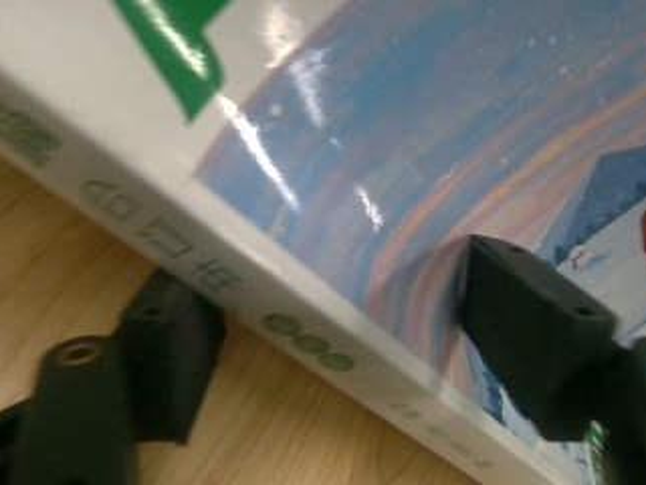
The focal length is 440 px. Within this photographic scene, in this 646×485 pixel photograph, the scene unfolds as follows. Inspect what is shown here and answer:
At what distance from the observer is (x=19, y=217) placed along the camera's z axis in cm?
10.6

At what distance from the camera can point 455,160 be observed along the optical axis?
0.312ft

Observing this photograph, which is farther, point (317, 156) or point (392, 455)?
point (392, 455)

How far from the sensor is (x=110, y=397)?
5.2 centimetres

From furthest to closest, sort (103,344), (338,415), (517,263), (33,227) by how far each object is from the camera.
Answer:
1. (338,415)
2. (33,227)
3. (517,263)
4. (103,344)

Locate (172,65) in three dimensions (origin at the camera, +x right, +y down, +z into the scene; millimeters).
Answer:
(-23, -27, 66)

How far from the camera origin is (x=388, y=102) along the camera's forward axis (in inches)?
3.41

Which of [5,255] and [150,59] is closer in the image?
[150,59]

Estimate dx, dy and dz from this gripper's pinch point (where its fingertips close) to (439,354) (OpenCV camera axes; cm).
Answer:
(2.1, 1.6, -2.2)

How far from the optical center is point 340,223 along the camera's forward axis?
8.1 centimetres

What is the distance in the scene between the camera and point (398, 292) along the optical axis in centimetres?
8.8

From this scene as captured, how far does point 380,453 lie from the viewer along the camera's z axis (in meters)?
0.138

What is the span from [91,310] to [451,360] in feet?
0.283

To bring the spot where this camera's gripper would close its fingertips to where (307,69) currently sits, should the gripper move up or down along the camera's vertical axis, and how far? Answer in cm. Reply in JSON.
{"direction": "up", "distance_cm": 3.8}

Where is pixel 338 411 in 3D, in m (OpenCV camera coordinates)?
(0.005, 0.052, 0.136)

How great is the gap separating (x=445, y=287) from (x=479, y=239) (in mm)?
13

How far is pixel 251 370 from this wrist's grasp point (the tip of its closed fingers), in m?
0.039

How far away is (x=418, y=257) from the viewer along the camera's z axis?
3.60 inches

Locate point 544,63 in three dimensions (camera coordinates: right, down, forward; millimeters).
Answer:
(51, -41, 103)

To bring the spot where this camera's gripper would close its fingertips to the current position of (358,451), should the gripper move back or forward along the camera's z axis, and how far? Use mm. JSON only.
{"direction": "forward", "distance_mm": 20}

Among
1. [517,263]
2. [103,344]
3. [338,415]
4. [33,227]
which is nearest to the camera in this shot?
[103,344]

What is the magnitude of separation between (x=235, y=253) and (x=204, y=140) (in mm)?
18

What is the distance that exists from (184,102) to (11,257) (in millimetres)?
69

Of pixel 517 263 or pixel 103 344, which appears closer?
pixel 103 344

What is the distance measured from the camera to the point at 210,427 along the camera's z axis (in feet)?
0.362

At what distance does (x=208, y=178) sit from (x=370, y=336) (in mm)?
39
